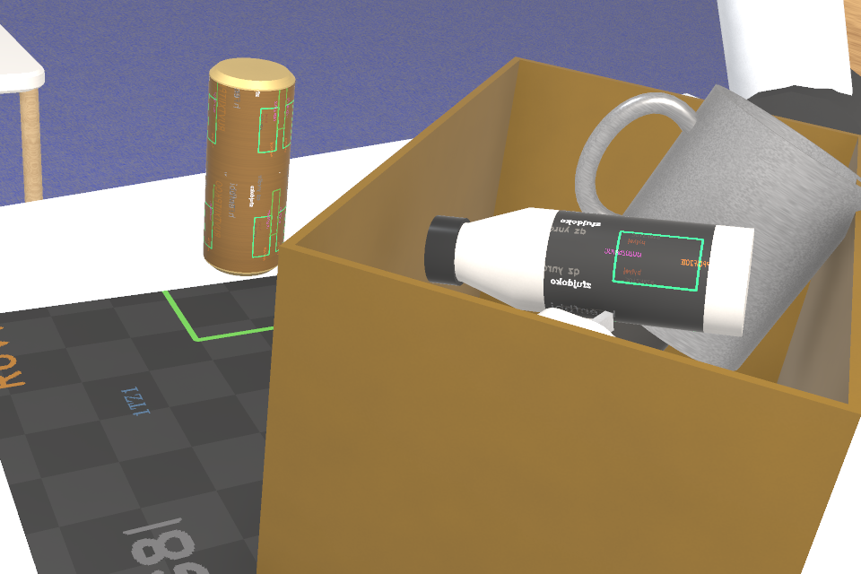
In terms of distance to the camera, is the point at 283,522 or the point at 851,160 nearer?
the point at 283,522

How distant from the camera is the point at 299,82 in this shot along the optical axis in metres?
3.244

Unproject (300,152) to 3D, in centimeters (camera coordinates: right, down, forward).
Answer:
(-33.0, -34.2, 275.7)

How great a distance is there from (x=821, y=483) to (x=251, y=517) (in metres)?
0.269

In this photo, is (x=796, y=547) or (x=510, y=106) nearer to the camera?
(x=796, y=547)

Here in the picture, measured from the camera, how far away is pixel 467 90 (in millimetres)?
3385

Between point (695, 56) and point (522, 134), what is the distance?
3.674m

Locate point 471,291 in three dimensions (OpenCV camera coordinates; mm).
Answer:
(26, 3, 681)

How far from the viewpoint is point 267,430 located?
0.422 meters

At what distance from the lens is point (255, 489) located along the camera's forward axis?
1.735ft

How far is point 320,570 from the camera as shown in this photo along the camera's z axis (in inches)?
17.44

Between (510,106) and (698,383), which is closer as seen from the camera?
(698,383)

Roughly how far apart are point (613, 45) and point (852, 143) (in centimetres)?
363.6

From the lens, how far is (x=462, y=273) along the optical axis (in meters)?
0.468

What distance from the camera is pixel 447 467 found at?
1.308 ft

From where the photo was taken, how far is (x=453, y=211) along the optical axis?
0.585 m

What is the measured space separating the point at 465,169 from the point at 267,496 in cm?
22.6

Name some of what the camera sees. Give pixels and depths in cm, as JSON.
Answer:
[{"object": "can", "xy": [247, 164], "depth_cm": 67.7}]
